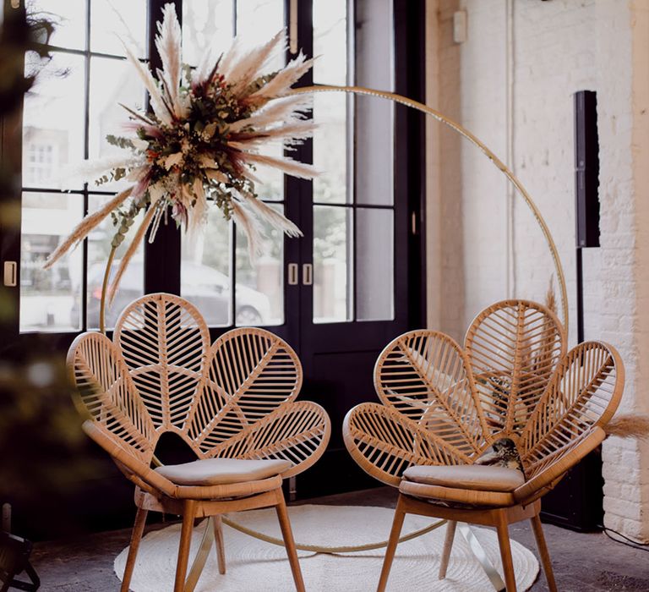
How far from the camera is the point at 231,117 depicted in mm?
2184

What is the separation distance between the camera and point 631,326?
9.86 ft

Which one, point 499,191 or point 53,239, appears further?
point 499,191

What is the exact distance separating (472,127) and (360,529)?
6.95 feet

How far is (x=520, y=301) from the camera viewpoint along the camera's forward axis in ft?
8.93

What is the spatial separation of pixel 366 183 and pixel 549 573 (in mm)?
2256

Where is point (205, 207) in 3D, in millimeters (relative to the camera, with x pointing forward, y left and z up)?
(2223, 343, 255)

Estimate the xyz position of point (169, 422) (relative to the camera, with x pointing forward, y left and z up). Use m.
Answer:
(2.61, 0.53, -0.43)

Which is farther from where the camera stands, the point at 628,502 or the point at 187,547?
the point at 628,502

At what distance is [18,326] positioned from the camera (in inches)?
115

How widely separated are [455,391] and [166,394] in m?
1.00

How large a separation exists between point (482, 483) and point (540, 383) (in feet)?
2.04

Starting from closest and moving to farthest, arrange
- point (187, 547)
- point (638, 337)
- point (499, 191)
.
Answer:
1. point (187, 547)
2. point (638, 337)
3. point (499, 191)

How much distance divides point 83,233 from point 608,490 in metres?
2.24

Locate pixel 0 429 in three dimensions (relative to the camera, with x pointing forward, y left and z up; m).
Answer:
(0.31, 0.13, -0.05)

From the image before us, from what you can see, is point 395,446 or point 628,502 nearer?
point 395,446

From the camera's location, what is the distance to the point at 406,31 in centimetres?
410

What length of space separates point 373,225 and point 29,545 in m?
2.44

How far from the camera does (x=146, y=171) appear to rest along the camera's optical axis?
2.29 m

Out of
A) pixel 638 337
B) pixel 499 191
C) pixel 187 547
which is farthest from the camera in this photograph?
pixel 499 191

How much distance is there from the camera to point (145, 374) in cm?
266

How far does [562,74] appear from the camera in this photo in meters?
3.49

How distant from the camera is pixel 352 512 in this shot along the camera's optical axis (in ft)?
11.3
